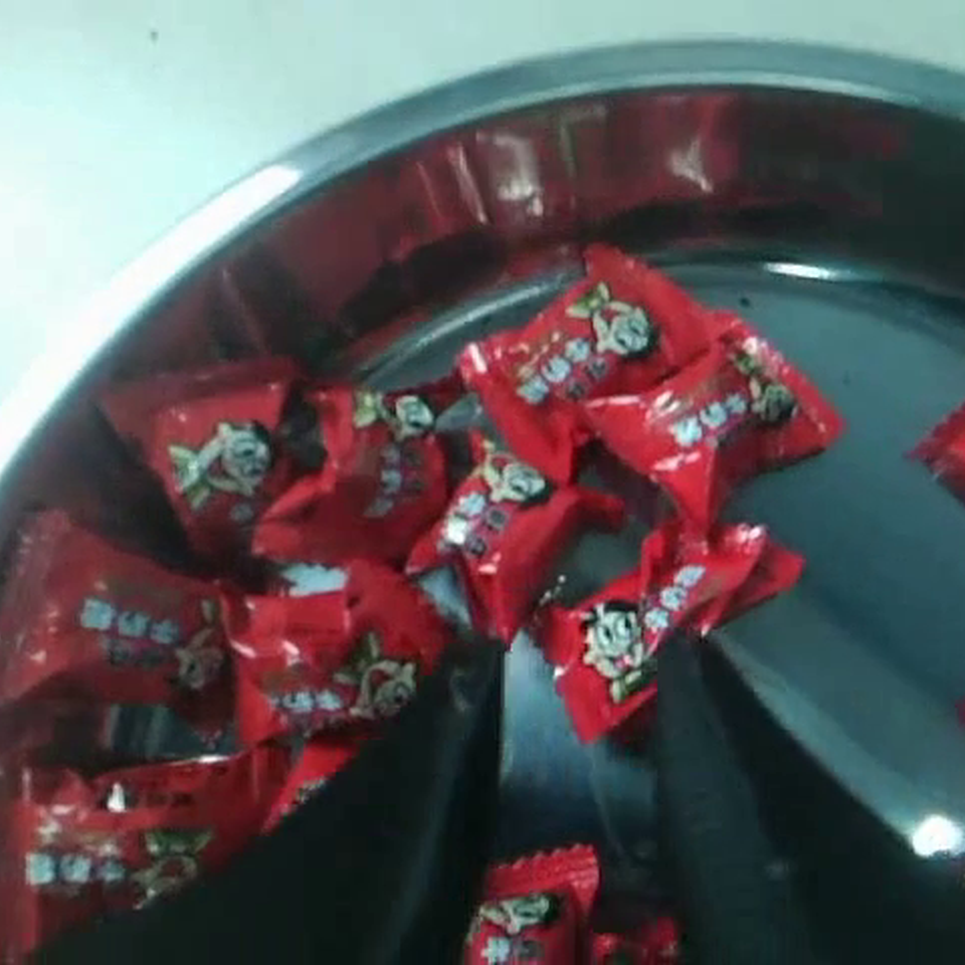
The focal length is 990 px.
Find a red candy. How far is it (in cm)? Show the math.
Position in the image: (626, 326)
Edge pixels: (501, 430), (660, 274)
Span in the image = sqrt((660 - 501)^2 + (430 - 274)^2) = 223 px
True span ≈ 4.0 cm
Distance from the camera = focal length * true span / span in the image = 990 * 4.0 / 223 = 17.8 cm
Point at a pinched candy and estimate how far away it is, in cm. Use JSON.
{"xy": [537, 899], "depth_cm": 14.0}
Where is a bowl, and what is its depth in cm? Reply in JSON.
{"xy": [881, 210], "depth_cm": 16.9}
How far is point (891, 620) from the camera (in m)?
0.167
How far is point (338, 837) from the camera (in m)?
0.074
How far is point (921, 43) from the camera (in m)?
0.196
